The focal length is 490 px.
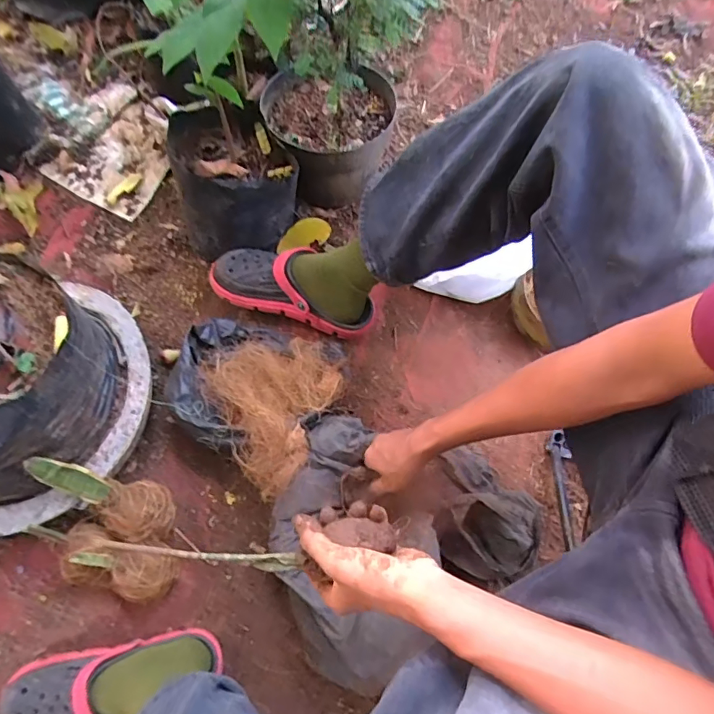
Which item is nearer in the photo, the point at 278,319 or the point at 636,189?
the point at 636,189

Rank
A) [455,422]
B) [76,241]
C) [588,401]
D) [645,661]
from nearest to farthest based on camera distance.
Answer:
[645,661] → [588,401] → [455,422] → [76,241]

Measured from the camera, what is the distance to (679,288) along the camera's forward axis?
0.443 m

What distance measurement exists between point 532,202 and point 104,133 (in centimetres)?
88.4

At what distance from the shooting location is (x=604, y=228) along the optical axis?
0.449m

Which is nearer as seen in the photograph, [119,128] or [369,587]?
[369,587]

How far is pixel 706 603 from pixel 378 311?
0.552m

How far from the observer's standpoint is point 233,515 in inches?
28.43

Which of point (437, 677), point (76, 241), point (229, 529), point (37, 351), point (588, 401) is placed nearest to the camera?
point (437, 677)

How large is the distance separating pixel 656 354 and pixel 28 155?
1100 mm

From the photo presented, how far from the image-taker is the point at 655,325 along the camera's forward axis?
0.360m

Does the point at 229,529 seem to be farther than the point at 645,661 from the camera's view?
Yes

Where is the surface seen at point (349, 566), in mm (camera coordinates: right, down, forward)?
(-6, 171, 402)

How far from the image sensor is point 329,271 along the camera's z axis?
0.703 metres

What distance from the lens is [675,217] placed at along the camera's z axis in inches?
16.88

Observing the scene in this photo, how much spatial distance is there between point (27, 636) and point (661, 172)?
922 mm

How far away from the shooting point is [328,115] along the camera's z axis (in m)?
0.799

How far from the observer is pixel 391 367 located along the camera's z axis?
2.549 ft

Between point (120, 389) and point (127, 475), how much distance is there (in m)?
0.127

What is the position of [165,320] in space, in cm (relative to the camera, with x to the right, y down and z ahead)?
(-32.1, -6.1, 82.7)

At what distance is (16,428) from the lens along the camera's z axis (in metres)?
0.542

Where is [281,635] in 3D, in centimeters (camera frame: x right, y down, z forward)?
(-10.3, 37.9, 67.3)

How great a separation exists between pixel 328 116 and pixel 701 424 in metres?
0.680
